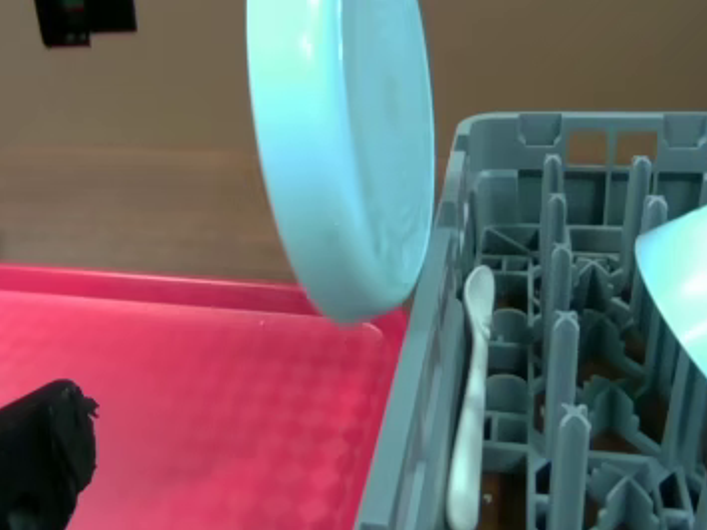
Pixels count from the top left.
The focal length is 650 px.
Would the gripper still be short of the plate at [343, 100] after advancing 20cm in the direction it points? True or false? False.
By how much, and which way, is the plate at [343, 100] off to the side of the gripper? Left: 1.6cm.
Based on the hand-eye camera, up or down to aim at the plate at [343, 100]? Up.
